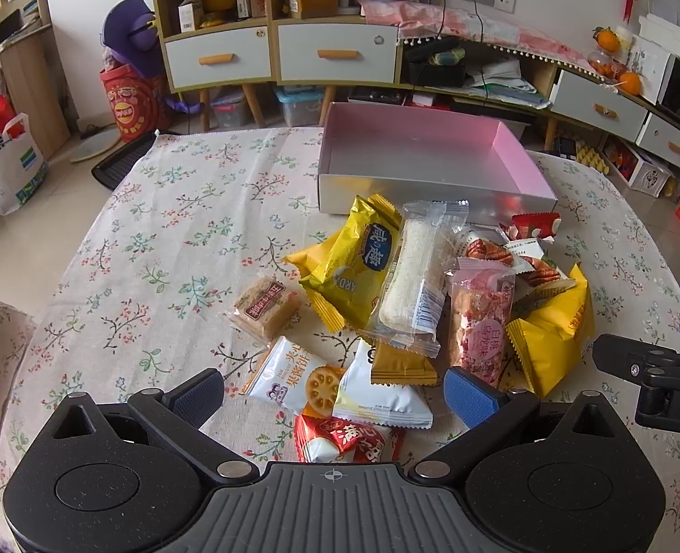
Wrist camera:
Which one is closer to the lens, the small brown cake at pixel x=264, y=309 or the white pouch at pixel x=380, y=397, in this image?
white pouch
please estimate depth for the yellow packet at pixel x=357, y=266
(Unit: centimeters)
21.9
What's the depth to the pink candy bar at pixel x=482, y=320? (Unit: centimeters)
19.1
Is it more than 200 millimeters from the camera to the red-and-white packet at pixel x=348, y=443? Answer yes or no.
No.
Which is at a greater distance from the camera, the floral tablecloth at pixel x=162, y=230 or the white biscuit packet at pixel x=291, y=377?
floral tablecloth
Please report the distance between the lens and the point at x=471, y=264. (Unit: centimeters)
20.7
